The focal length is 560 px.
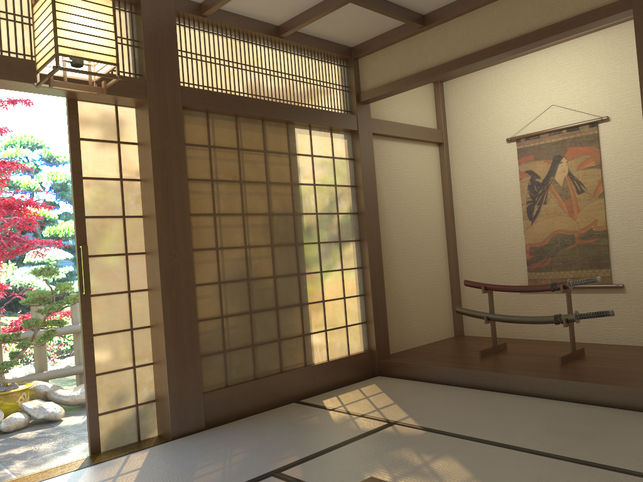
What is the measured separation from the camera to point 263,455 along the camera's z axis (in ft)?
10.4

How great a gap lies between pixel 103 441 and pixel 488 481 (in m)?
2.34

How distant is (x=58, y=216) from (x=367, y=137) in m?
6.33

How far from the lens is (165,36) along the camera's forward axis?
149 inches

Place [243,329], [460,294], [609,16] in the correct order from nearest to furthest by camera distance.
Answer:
[609,16], [243,329], [460,294]

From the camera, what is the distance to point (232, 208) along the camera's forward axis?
4.18m

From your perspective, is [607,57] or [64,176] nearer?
[607,57]

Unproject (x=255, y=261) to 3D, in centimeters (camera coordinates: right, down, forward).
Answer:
(-51, 16, 429)

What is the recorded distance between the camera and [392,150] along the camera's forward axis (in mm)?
5502

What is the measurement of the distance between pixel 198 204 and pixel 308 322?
1.37 m

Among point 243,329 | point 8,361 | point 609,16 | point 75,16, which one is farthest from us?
point 8,361

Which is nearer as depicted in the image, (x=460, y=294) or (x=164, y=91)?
(x=164, y=91)

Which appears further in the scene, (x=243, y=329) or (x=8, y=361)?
(x=8, y=361)

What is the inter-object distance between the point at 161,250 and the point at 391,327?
8.19 feet

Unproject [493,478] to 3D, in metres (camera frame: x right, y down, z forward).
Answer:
(0.81, 1.12, 2.63)

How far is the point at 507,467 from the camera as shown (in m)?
2.74

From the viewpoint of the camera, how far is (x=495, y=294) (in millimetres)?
5720

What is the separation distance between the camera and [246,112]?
4.22 metres

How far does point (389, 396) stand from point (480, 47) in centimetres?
275

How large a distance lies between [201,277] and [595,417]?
2706 mm

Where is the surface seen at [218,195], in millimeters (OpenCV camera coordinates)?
(-761, -335, 4101)

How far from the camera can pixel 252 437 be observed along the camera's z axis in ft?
11.5

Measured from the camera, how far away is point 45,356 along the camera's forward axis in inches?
224
